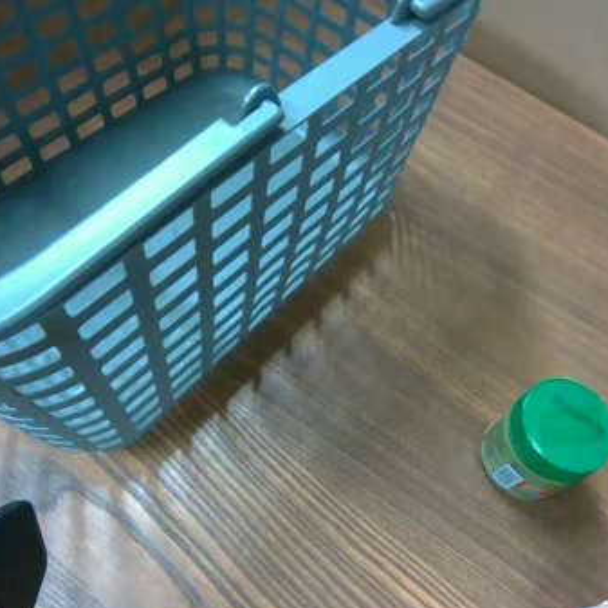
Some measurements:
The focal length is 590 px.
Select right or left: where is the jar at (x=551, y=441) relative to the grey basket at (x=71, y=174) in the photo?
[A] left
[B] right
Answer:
B
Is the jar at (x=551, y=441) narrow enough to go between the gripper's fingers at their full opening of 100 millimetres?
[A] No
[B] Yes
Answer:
B
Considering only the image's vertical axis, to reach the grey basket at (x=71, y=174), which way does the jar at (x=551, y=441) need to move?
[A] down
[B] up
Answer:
B
